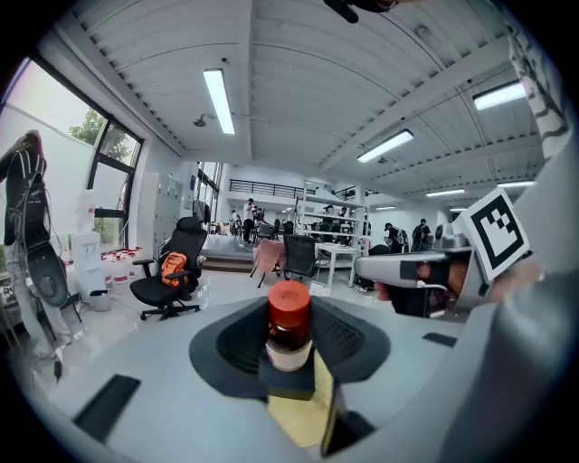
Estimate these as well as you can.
Q1. In terms of distance from the camera, does pixel [285, 265] exceed pixel [213, 156]?
(A) Yes
(B) No
A1. (B) No

Q2. Would you say pixel [270, 150] sits under 1.3 meters away from the camera?
(A) Yes
(B) No
A2. (B) No

Q3. Can you see whether pixel [284, 132] or pixel [326, 200] is farther from the camera?
(A) pixel [326, 200]
(B) pixel [284, 132]
A3. (A) pixel [326, 200]

Q4. Does pixel [242, 288] lie beyond 1 meter of the camera?
(A) No
(B) Yes
A4. (B) Yes

Q5. What depth does the camera see pixel [372, 289] at?
(A) 3.94 meters
(B) 6.88 meters
(C) 2.26 meters
(D) 12.02 meters
A5. (C) 2.26 meters

Q6. In three-dimensional space, how far apart are pixel [270, 150] and pixel [242, 288]?
(A) 1.07 meters
(B) 1.82 meters
(C) 3.08 meters
A6. (C) 3.08 meters

